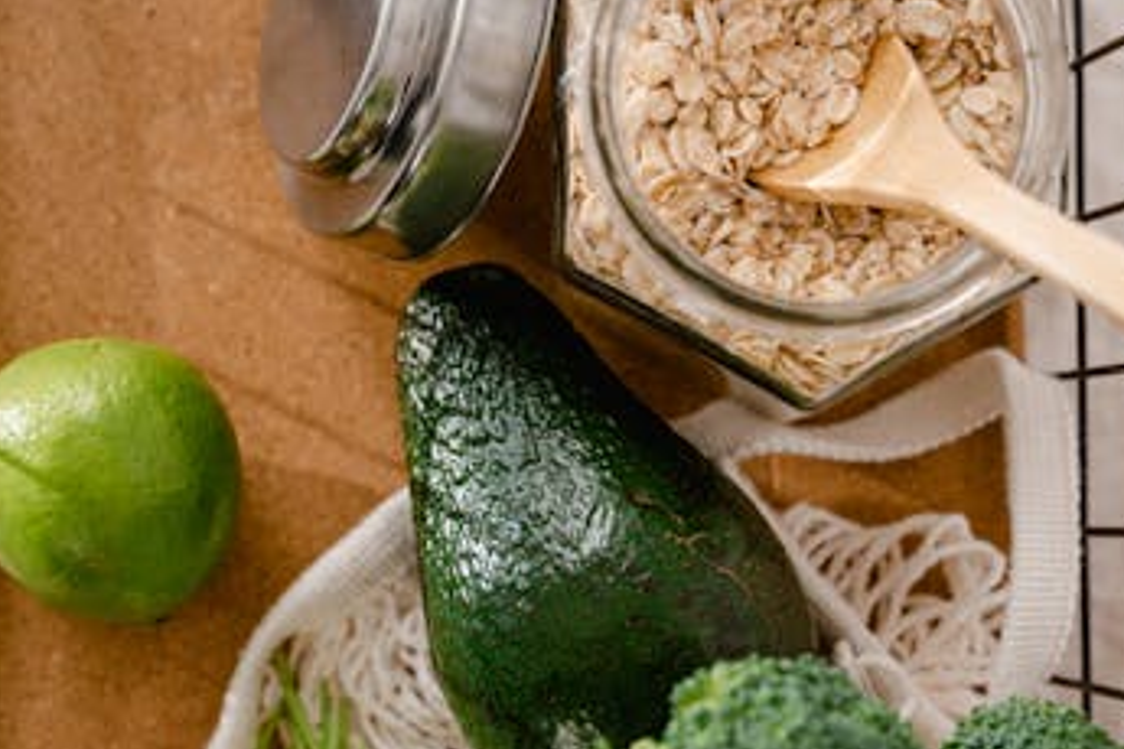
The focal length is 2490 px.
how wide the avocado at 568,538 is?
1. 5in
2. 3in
2.
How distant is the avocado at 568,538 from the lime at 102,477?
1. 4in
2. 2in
1.
